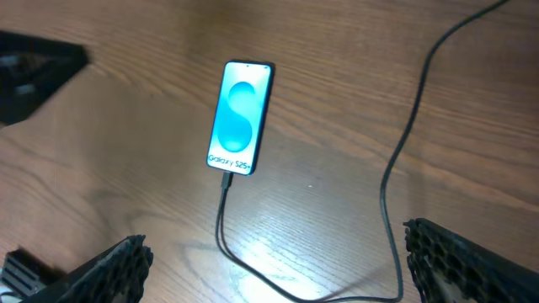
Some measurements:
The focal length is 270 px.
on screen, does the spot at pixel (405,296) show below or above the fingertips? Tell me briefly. The spot at pixel (405,296) appears below the fingertips in the 2D image.
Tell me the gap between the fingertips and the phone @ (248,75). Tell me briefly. 32.5 cm.
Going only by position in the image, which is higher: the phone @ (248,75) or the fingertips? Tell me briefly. In the image, the phone @ (248,75) appears higher than the fingertips.
